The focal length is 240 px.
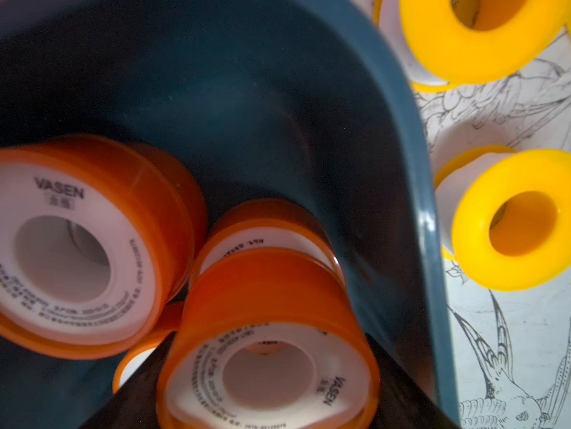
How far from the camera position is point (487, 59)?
0.287 ft

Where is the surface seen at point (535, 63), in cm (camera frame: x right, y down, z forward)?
(10.9, -6.2, 11.1)

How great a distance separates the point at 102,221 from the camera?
69 millimetres

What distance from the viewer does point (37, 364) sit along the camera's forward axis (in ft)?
0.336

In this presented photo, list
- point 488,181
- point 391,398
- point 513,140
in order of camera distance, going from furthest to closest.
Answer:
point 513,140 → point 488,181 → point 391,398

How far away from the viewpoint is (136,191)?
0.073 metres

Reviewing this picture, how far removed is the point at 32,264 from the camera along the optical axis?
0.256 feet

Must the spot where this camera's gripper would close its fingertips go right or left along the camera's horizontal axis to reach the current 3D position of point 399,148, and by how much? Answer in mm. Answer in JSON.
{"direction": "right", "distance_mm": 30}

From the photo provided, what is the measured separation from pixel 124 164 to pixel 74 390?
0.117 meters

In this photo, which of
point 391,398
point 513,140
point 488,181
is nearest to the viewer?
point 391,398

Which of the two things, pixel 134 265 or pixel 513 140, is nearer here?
pixel 134 265

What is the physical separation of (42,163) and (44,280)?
4.2cm

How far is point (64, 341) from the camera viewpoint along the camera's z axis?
0.272 ft

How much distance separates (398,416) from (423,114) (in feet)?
0.362

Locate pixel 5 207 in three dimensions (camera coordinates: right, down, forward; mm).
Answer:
(-85, -2, 68)

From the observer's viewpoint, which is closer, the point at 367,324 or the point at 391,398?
the point at 391,398

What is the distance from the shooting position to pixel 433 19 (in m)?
0.083

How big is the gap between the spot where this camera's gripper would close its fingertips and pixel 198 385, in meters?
0.039

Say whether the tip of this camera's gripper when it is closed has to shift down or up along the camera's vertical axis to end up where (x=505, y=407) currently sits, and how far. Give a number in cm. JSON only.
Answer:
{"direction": "down", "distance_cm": 7.3}

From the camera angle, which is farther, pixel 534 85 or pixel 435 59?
pixel 534 85

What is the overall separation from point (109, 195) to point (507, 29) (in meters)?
0.138

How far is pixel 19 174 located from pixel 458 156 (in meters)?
0.170

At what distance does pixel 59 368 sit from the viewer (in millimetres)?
110

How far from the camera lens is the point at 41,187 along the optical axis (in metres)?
0.065

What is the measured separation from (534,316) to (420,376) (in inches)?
4.93

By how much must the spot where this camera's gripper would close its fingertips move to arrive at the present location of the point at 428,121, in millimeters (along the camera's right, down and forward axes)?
(72, -90, 20)

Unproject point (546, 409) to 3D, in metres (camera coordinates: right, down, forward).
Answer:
(0.176, 0.123, 0.175)
